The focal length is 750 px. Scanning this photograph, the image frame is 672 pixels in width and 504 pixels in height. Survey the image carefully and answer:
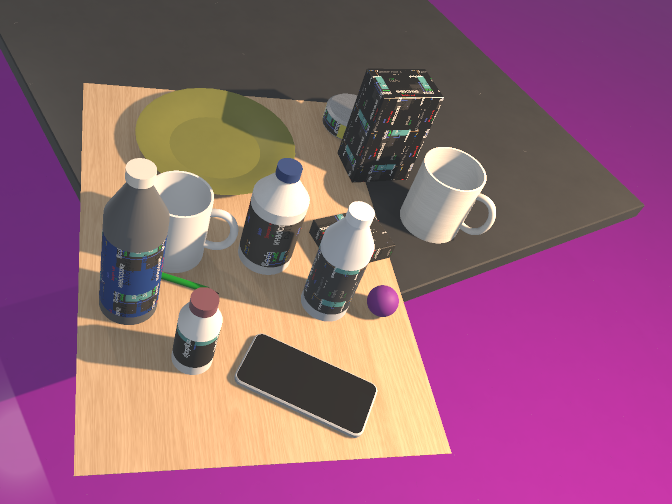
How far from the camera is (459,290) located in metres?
2.06

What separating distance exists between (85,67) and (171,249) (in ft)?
1.38

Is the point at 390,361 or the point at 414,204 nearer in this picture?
the point at 390,361

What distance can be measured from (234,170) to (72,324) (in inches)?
31.95

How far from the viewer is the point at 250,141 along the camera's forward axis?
110.8 cm

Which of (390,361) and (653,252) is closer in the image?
(390,361)

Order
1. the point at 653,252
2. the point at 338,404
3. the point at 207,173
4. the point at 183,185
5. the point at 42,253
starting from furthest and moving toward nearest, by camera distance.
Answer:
the point at 653,252 > the point at 42,253 > the point at 207,173 > the point at 183,185 > the point at 338,404

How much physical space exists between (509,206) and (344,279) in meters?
0.41

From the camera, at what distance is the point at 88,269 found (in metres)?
0.88

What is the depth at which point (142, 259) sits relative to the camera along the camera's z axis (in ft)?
2.51

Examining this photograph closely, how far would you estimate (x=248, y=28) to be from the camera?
4.313ft

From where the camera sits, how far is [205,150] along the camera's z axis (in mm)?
1069

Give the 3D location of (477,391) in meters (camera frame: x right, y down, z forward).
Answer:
(0.347, 0.343, 1.852)

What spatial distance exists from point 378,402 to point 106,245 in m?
0.35

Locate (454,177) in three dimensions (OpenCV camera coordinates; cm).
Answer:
(17.1, -10.8, 108.9)

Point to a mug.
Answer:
(442, 203)

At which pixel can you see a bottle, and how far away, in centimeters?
(339, 264), 84.9 centimeters

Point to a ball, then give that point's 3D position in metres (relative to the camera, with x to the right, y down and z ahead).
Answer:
[382, 301], at (0.057, 0.061, 0.926)

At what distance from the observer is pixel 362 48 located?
1367mm

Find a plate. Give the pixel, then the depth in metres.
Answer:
(214, 138), 1.091 metres

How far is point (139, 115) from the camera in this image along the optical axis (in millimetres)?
1056
